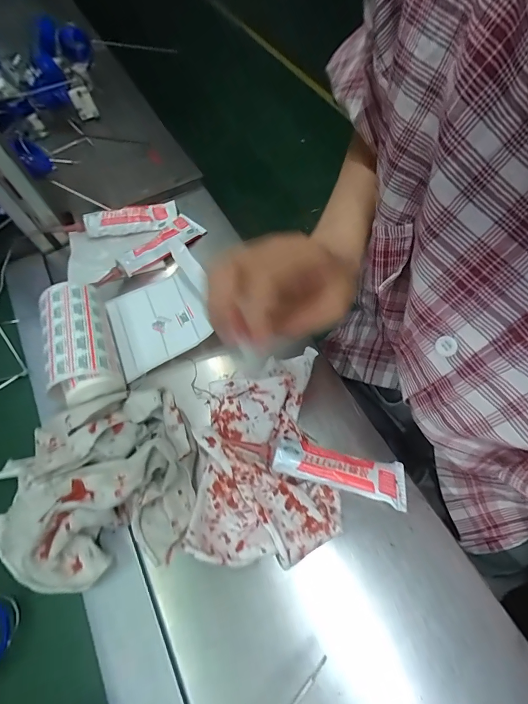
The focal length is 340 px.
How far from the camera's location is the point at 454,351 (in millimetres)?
204

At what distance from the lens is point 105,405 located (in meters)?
0.30

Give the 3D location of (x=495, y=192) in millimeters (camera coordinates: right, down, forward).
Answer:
(114, -78, 169)

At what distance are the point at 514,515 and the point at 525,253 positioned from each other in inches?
10.76

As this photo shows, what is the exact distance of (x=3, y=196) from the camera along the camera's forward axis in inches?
14.22

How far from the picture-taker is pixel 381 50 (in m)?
0.23

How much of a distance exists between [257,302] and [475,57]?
0.15 m

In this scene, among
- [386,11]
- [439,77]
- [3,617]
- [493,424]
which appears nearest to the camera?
[439,77]

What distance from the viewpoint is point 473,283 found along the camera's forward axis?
18.6cm

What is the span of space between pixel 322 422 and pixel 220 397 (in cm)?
10.9

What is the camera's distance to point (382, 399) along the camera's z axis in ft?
1.18

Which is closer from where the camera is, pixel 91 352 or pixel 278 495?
pixel 278 495

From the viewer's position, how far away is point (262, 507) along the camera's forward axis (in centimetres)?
24.8

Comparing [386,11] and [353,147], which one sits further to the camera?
[353,147]

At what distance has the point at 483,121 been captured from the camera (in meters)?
0.16

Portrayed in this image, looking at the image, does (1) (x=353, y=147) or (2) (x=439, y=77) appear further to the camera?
(1) (x=353, y=147)

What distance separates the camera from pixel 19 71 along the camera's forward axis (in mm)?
533

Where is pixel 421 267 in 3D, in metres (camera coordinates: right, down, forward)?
(0.090, -0.048, 0.197)

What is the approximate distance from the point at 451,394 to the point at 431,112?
16.2 centimetres

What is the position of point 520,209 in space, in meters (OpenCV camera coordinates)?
(0.126, -0.070, 0.168)

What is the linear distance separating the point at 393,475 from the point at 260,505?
11.0cm

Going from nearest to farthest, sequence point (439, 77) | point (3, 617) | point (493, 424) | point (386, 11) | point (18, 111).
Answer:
point (439, 77), point (493, 424), point (386, 11), point (3, 617), point (18, 111)

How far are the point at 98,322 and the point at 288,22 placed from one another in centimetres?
95.5
